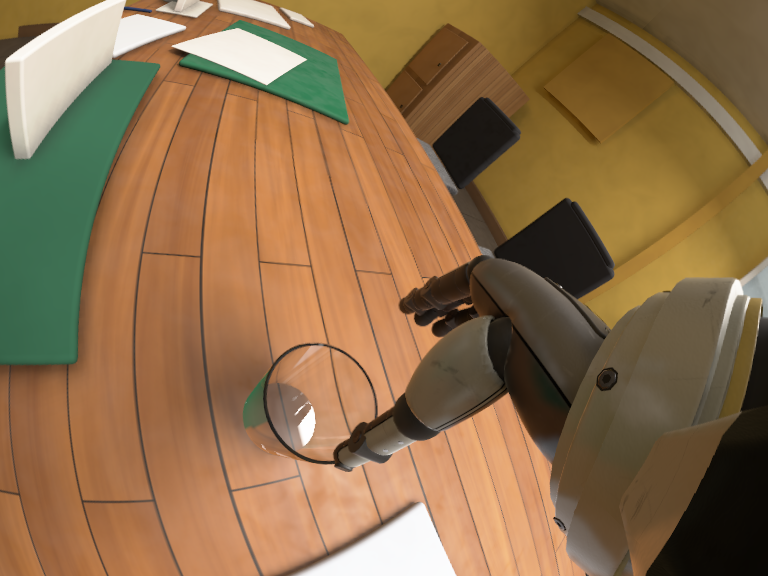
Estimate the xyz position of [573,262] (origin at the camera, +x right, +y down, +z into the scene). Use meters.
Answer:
(0.849, -0.114, 1.112)

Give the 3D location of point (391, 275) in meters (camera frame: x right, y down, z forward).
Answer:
(0.010, -0.017, 0.390)

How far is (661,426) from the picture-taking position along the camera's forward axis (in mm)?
21

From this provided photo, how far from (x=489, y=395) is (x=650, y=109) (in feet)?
11.527

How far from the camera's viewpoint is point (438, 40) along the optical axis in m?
2.127

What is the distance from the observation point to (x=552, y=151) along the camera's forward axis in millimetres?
2534

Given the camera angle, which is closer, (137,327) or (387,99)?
(137,327)

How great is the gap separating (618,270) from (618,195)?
739 mm

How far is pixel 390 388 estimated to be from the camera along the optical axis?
0.971 feet

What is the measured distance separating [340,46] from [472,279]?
56.83 inches

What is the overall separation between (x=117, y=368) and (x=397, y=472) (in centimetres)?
26.3

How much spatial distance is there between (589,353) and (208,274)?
0.274 metres

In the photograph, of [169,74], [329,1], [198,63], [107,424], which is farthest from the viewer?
[329,1]

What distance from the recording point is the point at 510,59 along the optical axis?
2.586 metres

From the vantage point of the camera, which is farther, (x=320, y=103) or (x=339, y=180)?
(x=320, y=103)

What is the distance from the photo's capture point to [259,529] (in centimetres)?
15.1

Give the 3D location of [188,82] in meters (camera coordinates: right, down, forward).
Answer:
(-0.329, -0.346, 0.325)

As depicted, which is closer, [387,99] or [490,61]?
[387,99]

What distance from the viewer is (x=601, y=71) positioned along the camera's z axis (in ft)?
6.096

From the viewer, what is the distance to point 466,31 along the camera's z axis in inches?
86.70

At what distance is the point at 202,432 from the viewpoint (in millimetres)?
168

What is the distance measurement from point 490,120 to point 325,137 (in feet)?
4.577

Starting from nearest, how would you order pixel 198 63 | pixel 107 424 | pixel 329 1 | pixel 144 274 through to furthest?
pixel 107 424 → pixel 144 274 → pixel 198 63 → pixel 329 1
